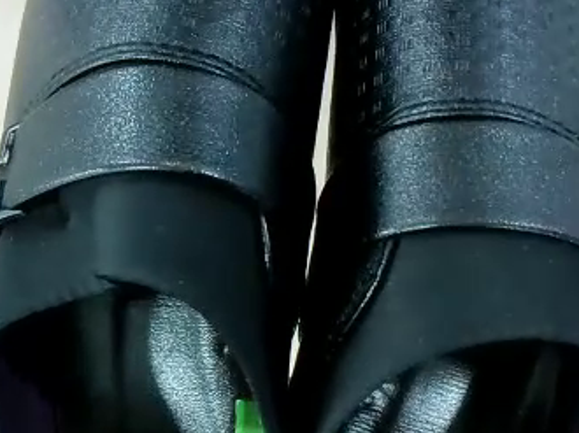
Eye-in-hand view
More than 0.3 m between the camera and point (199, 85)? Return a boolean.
False
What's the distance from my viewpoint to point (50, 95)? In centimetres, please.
12.3
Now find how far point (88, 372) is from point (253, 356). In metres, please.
0.051
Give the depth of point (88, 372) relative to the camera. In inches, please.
5.4
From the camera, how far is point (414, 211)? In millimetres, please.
114
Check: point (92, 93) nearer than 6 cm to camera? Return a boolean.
False
